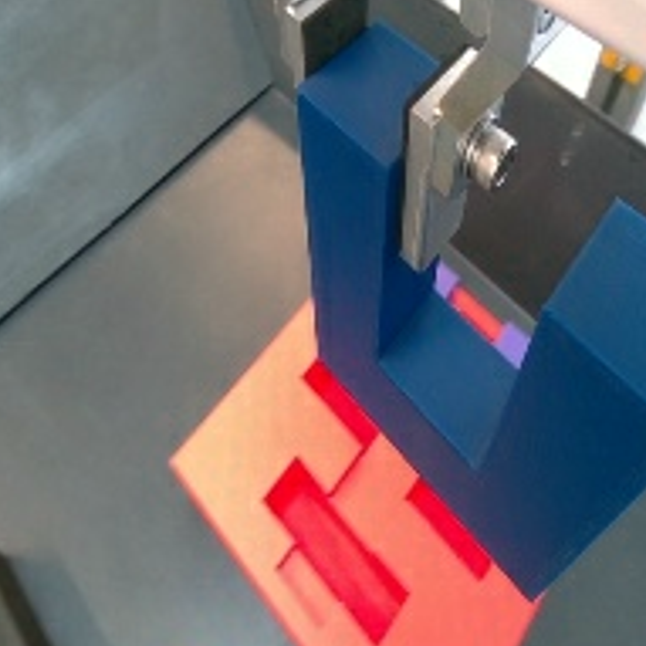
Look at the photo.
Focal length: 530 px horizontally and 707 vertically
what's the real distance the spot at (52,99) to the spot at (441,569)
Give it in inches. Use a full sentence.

Going straight from the spot at (52,99) to the spot at (441,569) covers 18.2 inches.

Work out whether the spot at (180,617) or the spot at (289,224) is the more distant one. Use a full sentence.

In this photo, of the spot at (180,617) and the spot at (289,224), the more distant one is the spot at (289,224).

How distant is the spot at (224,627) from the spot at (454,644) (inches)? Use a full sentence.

distance from the spot at (454,644) to the spot at (224,627) is roughly 6.5 inches

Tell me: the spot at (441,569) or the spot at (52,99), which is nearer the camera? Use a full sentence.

Of the spot at (52,99) and the spot at (441,569), the one nearer the lens is the spot at (441,569).

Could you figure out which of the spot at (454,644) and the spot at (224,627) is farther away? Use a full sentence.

Measured from the camera, the farther of the spot at (454,644) and the spot at (224,627) is the spot at (224,627).

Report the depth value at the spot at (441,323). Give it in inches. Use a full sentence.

The photo places the spot at (441,323) at a depth of 7.3 inches.

